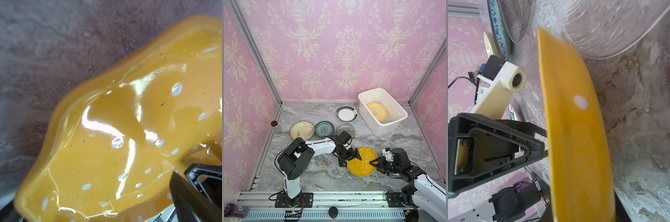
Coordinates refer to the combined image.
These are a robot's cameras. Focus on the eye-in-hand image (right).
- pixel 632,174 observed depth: 121 mm
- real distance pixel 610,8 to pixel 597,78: 53 mm
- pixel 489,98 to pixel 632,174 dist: 189 mm
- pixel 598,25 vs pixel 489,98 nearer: pixel 598,25
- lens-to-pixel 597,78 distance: 133 mm
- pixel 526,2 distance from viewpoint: 237 mm
